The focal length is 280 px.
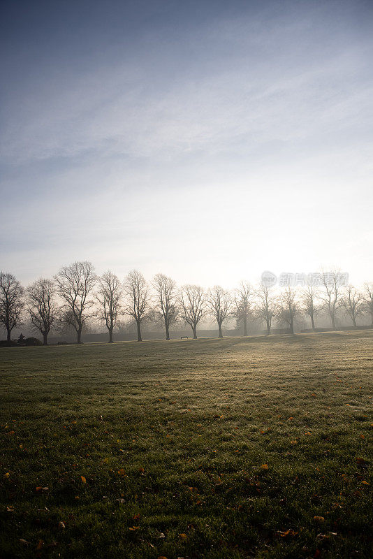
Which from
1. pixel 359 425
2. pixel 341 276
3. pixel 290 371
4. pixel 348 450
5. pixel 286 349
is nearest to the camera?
pixel 348 450

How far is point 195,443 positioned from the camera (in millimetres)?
7355

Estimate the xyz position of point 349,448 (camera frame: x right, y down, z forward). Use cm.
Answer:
(388, 403, 662)

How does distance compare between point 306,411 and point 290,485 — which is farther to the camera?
point 306,411

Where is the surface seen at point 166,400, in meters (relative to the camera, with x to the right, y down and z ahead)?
(-0.83, 5.02, 11.62)

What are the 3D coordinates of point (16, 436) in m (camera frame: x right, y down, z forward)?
(-4.92, 4.53, 8.05)

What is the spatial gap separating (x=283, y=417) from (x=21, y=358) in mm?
26263

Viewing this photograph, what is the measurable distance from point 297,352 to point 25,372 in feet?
74.3

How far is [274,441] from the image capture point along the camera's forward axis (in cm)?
728

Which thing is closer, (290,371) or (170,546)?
(170,546)

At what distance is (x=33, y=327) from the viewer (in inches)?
2795

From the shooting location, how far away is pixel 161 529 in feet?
14.6

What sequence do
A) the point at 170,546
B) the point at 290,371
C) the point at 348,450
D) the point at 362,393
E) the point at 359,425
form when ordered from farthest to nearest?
the point at 290,371 → the point at 362,393 → the point at 359,425 → the point at 348,450 → the point at 170,546

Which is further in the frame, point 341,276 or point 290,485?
point 341,276

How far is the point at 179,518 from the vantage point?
462cm

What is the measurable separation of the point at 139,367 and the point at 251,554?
55.3 ft

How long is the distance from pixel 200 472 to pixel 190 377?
10.3m

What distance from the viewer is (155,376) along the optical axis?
1659 centimetres

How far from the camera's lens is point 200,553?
396 centimetres

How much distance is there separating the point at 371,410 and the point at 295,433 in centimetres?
339

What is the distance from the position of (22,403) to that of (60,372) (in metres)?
7.44

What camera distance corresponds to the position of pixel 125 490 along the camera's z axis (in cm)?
546

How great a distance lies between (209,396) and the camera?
11.9 metres
